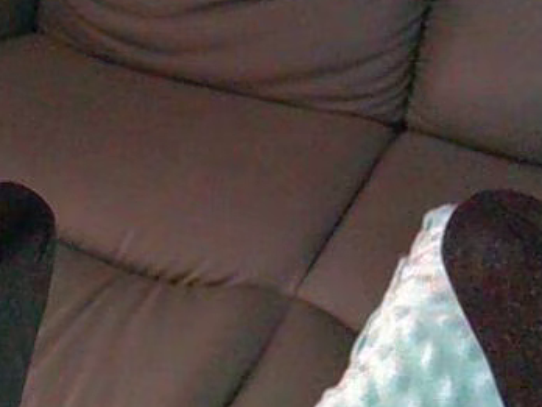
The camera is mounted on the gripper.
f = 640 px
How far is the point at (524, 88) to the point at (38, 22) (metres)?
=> 0.624m
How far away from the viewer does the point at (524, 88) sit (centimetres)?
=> 63.3cm
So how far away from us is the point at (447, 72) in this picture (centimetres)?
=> 67.5cm
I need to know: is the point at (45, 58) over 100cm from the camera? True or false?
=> false
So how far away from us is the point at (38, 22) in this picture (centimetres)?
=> 84.9cm
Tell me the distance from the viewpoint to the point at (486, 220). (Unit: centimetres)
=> 9.4cm
